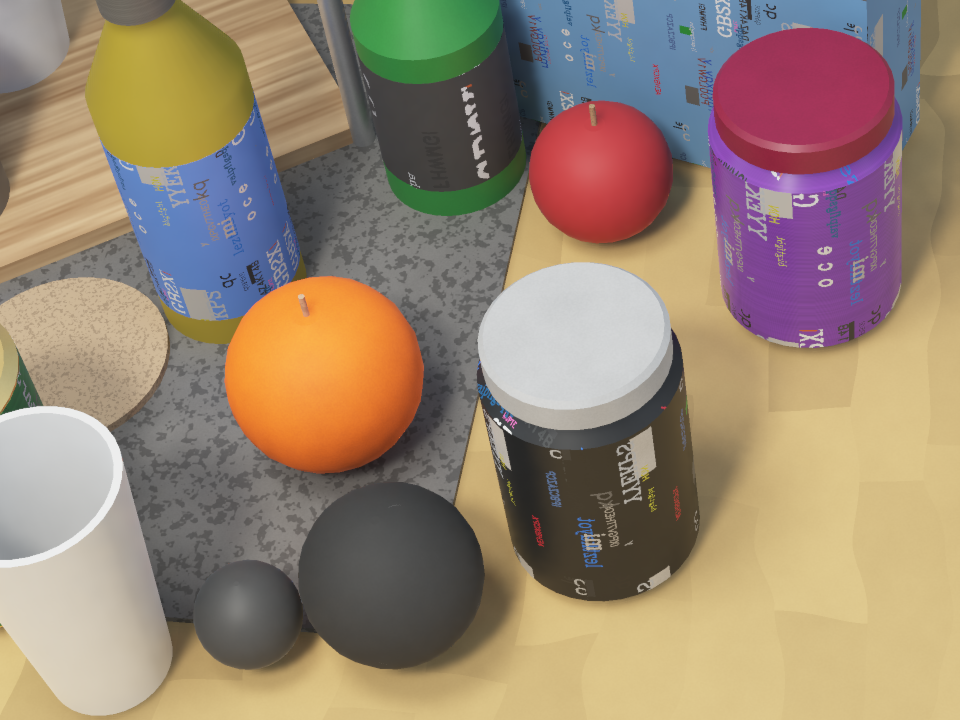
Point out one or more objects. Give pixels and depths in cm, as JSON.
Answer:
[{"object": "coaster", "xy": [90, 345], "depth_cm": 93.0}, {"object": "ball", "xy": [391, 575], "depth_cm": 76.4}]

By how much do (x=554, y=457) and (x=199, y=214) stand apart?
0.654ft

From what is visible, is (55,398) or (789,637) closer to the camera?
(789,637)

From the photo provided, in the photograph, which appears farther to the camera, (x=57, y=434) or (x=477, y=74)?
(x=477, y=74)

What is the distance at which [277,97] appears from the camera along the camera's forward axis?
1.006m

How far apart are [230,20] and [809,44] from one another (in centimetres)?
32.4

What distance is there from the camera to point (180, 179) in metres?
0.852

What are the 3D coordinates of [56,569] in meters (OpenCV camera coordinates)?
(-0.139, 0.069, 0.733)

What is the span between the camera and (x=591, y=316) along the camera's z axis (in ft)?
2.479

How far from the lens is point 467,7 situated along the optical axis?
34.96 inches

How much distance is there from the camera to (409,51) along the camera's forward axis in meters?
0.887

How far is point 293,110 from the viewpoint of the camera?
0.999 metres

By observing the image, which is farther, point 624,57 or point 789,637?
point 624,57

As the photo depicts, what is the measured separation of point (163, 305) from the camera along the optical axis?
0.930m

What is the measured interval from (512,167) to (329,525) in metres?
0.233

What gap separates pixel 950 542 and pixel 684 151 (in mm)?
223

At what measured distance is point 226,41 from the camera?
850mm

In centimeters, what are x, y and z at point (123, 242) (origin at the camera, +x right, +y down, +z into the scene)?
(-15.6, -5.1, 97.3)
